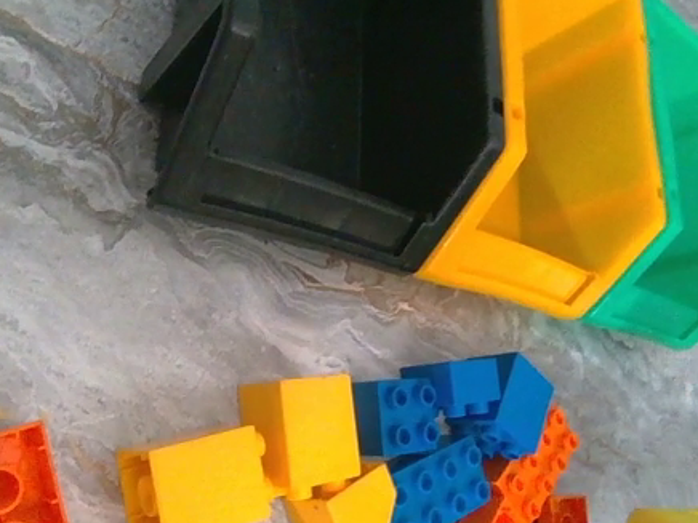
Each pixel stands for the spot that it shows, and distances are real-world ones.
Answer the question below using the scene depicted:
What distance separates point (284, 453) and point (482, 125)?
0.145m

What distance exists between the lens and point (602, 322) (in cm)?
35.5

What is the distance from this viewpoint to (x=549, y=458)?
319 mm

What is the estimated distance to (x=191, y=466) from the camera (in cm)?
19.0

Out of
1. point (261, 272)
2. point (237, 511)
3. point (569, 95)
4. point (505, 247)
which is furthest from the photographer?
point (569, 95)

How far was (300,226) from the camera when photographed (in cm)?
23.8

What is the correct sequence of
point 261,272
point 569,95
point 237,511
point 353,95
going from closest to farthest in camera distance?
point 237,511 < point 261,272 < point 353,95 < point 569,95

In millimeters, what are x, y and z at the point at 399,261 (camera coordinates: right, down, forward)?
(20, 0, 266)

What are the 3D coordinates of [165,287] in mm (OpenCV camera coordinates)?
(-69, 10, 232)

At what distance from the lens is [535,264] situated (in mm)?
308

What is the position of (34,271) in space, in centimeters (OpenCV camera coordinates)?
(-10.6, 0.3, 20.3)

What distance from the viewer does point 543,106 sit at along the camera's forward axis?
38.5 centimetres

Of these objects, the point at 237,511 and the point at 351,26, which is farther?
the point at 351,26

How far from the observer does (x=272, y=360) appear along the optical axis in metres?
0.254

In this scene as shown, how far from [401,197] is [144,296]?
0.117 metres

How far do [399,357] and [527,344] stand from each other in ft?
0.330

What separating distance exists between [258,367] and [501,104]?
0.141 m

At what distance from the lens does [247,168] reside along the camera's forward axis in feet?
0.704

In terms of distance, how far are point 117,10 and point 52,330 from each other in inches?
5.11

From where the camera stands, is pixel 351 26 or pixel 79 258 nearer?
pixel 79 258

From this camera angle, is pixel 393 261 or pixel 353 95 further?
pixel 353 95

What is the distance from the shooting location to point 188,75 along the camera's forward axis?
8.43 inches

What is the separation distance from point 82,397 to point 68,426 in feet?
0.035
